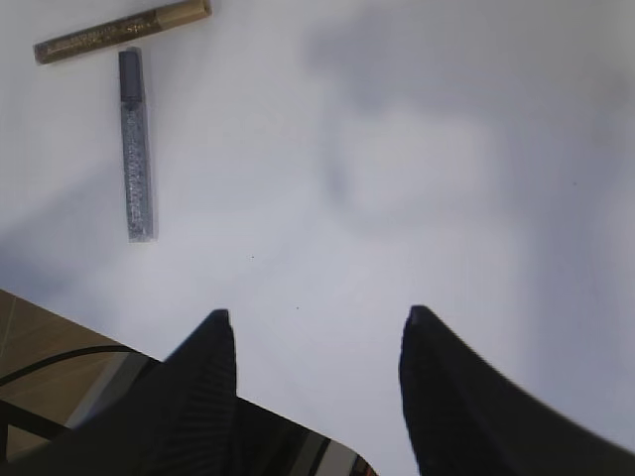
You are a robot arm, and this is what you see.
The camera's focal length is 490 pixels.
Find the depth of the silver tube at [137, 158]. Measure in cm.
I'd estimate 34.0 centimetres.
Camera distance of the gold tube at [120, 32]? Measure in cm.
Maybe 32.9 centimetres.
